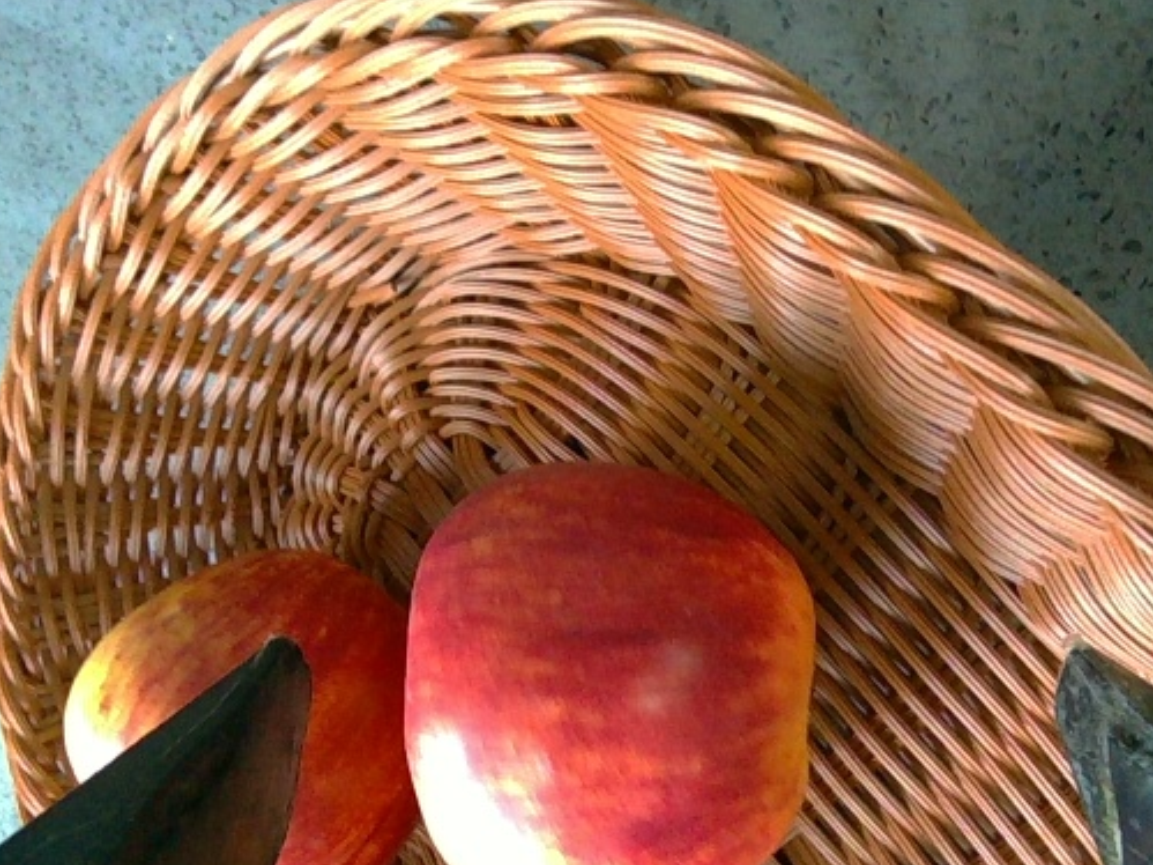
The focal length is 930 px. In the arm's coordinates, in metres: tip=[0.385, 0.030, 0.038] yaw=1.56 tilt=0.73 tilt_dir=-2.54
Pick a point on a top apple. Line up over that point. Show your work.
Top apple: pixel (613, 685)
Where the gripper would land: (766, 639)
Gap right in the picture ~ -0.017 m
Gap up in the picture ~ -0.006 m
Picture right, in the arm's axes = (cos(yaw), sin(yaw)) = (cos(1.56), sin(1.56)) = (0.011, 1.000)
Picture up, in the arm's axes = (-sin(yaw), cos(yaw)) = (-1.000, 0.011)
Move = gap right * picture right + gap up * picture up = -0.017 * (0.011, 1.000) + (-0.006) * (-1.000, 0.011) = (0.006, -0.017) m
New position = tip + move = (0.385, 0.030) + (0.006, -0.017) = (0.391, 0.013) m
Distance to move = sqrt(0.006**2 + (-0.017)**2) = 0.018 m
Lined up before the move (within 0.02 m)? 0.018 < 0.02, so yes
